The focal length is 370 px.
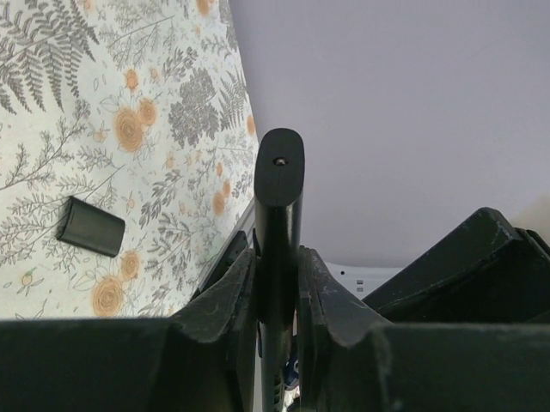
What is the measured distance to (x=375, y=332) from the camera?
33 mm

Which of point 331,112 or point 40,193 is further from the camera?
point 331,112

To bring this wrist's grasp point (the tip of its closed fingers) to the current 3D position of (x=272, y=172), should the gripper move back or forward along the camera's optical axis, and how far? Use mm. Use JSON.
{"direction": "back", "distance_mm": 44}

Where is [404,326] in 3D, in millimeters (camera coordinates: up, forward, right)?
(-11, 33, 12)

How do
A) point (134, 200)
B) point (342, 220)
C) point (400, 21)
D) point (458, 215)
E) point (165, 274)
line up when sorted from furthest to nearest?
1. point (342, 220)
2. point (458, 215)
3. point (400, 21)
4. point (165, 274)
5. point (134, 200)

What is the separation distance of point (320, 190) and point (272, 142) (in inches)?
28.45

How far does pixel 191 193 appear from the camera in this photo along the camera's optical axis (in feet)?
1.68

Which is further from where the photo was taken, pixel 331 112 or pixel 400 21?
pixel 331 112

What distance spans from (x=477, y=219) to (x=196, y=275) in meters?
0.42

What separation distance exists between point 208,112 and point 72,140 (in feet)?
0.88

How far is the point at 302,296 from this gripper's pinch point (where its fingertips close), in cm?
5.7

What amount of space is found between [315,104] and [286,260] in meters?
0.66

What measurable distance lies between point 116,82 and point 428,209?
65.1 centimetres

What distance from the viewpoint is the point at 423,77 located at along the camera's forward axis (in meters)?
0.66

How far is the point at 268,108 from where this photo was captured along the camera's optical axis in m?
0.76

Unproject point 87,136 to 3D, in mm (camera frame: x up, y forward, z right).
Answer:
(63, 340, -170)

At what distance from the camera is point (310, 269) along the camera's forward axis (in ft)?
0.36

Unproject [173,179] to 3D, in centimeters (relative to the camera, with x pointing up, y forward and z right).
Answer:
(3.3, 47.0, -12.8)

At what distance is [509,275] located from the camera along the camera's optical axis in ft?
0.52

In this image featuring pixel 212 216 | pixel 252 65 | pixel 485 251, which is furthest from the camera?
pixel 252 65

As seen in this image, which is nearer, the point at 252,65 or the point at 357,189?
the point at 252,65

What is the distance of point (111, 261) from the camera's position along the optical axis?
1.194ft

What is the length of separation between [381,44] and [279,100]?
21.8cm

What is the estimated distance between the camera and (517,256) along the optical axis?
15.7 cm

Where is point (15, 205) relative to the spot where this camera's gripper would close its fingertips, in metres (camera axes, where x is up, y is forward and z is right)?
(0.021, 0.124, -0.192)

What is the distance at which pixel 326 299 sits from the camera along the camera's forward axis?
8.8cm

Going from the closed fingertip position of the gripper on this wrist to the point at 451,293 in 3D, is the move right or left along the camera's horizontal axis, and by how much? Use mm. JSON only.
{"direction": "right", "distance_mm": 79}
